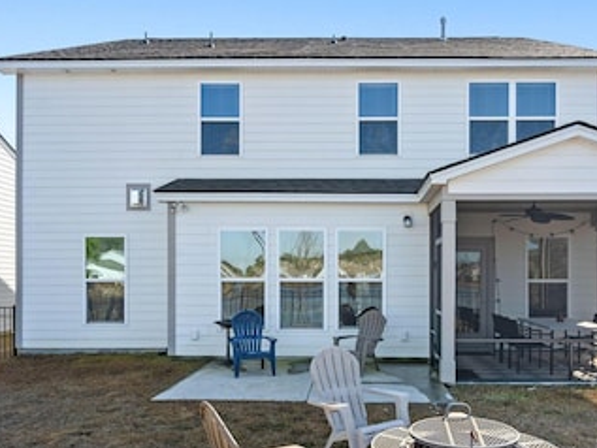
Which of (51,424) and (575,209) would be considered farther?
(575,209)

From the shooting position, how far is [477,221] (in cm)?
1132

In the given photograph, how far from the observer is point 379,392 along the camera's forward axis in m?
4.75

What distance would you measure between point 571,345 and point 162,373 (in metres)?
7.04

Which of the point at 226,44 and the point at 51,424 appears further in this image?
the point at 226,44

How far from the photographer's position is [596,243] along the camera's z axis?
36.3 ft

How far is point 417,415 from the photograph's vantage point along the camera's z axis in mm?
6022

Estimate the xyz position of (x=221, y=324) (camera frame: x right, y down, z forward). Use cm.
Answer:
(-141, 194, 942)

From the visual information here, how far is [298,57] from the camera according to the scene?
11232 millimetres

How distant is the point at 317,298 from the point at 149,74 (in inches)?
241

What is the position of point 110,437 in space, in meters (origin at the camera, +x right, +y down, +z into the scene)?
(-2.08, 2.41, 5.53)

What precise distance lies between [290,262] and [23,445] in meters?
5.76

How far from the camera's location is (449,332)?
753cm

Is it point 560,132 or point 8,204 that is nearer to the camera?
point 560,132

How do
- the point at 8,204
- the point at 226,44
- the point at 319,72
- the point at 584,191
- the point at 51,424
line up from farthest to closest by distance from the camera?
the point at 8,204, the point at 226,44, the point at 319,72, the point at 584,191, the point at 51,424

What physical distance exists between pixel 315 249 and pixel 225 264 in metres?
1.87

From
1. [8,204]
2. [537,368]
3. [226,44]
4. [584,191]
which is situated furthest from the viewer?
[8,204]

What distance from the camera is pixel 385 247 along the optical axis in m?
10.1

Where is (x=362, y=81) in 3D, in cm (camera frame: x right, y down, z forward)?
(146, -300, 1128)

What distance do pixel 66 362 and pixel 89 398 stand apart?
334 cm

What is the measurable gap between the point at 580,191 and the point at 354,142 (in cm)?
501

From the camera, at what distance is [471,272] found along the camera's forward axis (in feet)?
37.5

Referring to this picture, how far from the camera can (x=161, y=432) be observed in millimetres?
5633
